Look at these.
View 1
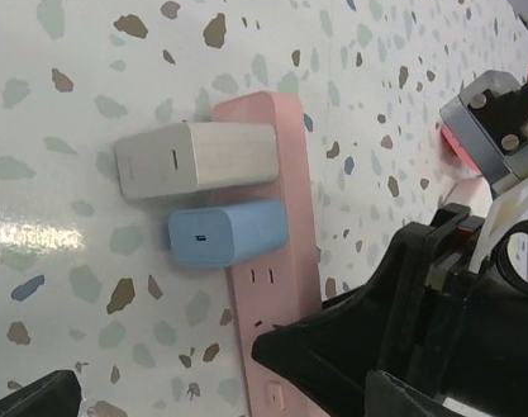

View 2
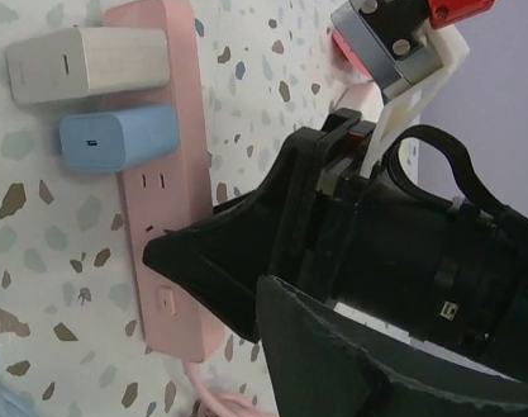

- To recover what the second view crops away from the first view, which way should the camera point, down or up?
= up
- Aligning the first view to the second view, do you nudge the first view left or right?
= left
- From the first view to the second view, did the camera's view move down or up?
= down
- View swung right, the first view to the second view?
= yes
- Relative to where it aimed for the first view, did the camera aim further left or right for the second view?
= right
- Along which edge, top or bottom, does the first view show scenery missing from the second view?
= top
